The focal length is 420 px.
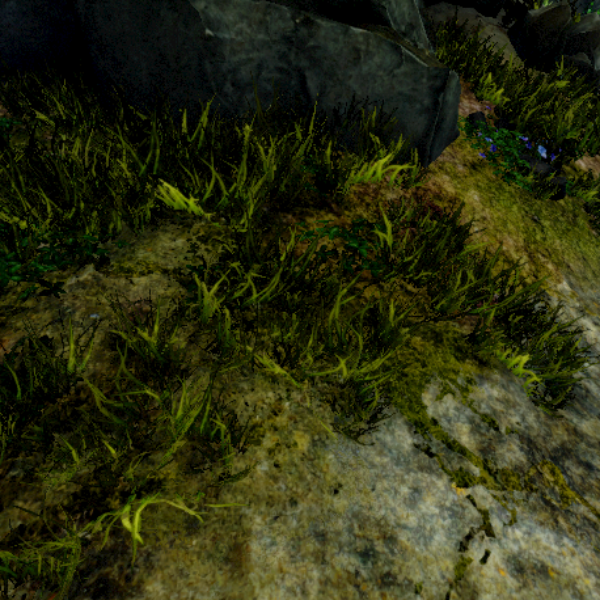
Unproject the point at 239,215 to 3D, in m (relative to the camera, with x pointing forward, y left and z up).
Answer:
(2.28, 0.32, 0.44)

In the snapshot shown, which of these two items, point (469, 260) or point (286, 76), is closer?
point (469, 260)

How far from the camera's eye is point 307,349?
1781mm

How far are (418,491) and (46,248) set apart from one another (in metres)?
2.07

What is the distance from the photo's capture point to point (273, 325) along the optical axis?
2.06 metres

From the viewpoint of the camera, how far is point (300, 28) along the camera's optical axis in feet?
10.6

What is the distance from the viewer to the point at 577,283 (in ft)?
11.3

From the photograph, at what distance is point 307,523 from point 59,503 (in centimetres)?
81

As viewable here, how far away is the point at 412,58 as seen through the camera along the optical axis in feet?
10.9

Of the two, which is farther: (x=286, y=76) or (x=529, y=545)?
(x=286, y=76)

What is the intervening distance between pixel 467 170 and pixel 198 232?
2.77 metres

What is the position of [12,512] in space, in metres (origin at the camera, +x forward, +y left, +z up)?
(1.32, 0.90, -0.67)

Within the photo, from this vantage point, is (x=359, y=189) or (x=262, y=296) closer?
(x=262, y=296)

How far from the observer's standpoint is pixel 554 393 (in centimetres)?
217

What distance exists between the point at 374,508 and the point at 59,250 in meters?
2.03

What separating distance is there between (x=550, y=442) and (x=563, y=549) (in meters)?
0.56

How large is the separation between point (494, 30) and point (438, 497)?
7.21 meters

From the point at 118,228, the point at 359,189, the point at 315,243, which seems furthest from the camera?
the point at 359,189

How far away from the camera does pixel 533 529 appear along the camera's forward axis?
155cm

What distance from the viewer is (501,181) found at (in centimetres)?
410

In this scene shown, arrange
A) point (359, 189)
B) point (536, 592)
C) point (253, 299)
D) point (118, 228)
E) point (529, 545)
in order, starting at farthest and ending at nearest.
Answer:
point (359, 189), point (118, 228), point (253, 299), point (529, 545), point (536, 592)

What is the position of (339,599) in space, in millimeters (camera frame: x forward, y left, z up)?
(1243, -126, -935)

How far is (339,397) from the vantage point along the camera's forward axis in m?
1.83
